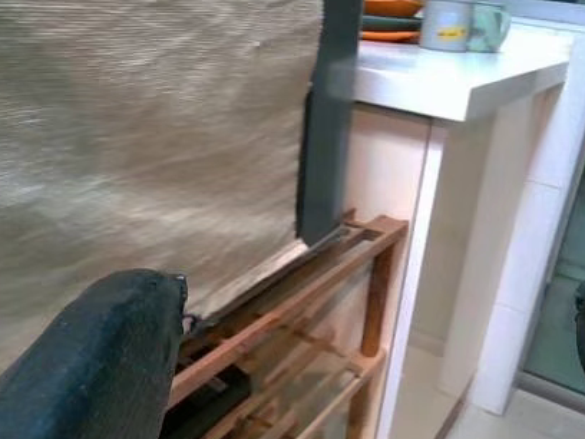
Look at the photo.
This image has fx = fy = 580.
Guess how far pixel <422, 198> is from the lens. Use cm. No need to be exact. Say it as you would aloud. sixty-six centimetres
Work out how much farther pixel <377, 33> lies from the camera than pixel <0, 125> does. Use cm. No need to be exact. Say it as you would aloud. sixty-five centimetres
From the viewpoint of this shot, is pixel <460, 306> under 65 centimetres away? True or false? false
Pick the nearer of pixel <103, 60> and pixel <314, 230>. pixel <103, 60>
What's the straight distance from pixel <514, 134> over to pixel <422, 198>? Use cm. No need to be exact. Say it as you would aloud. thirty centimetres
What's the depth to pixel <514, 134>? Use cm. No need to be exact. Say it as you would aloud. eighty-seven centimetres
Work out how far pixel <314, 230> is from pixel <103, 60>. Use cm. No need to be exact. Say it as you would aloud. twenty-seven centimetres
